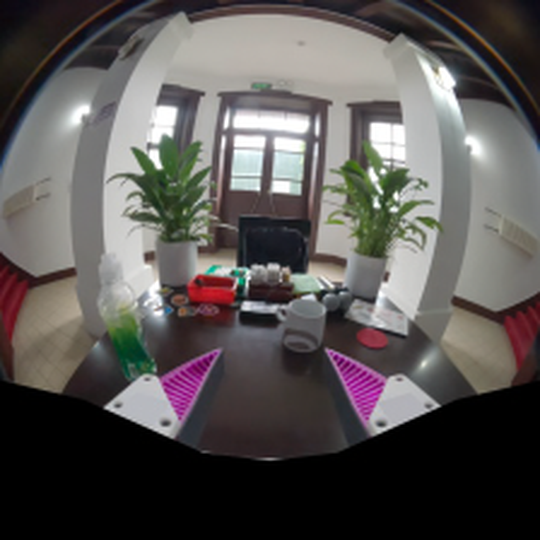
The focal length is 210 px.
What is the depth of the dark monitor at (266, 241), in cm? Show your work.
Actual size ≈ 37.0 cm
Edge pixels: (240, 239), (307, 246)
Size in pixels = sqrt((307 - 240)^2 + (246 - 239)^2) = 67 px
Depth = focal length * actual size / size in pixels = 210 * 37.0 / 67 = 116.0 cm
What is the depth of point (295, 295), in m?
0.633
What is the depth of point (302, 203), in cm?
369.6
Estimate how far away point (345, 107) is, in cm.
277.4
